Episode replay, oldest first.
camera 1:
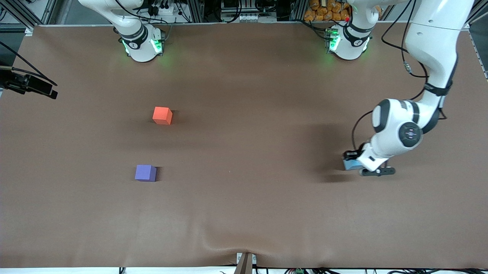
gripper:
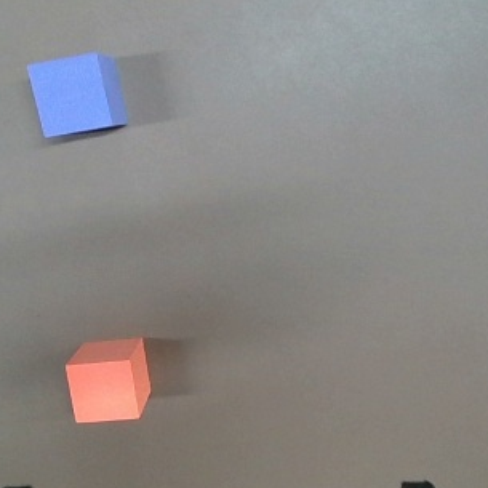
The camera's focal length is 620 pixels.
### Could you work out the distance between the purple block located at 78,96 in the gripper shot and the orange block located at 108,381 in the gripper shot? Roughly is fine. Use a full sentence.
Measured point to point, the purple block located at 78,96 in the gripper shot and the orange block located at 108,381 in the gripper shot are 257 mm apart.

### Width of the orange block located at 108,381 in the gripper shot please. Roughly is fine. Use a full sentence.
Side to side, the width of the orange block located at 108,381 in the gripper shot is about 79 mm.

